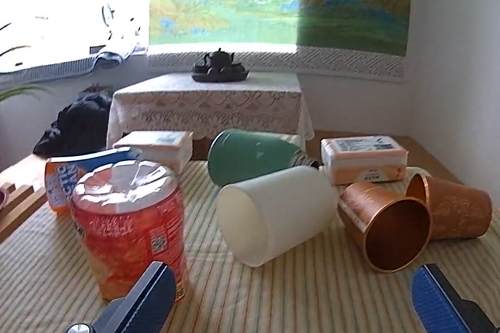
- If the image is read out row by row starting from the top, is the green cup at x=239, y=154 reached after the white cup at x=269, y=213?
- No.
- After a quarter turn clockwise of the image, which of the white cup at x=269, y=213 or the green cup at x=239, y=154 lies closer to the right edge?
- The green cup.
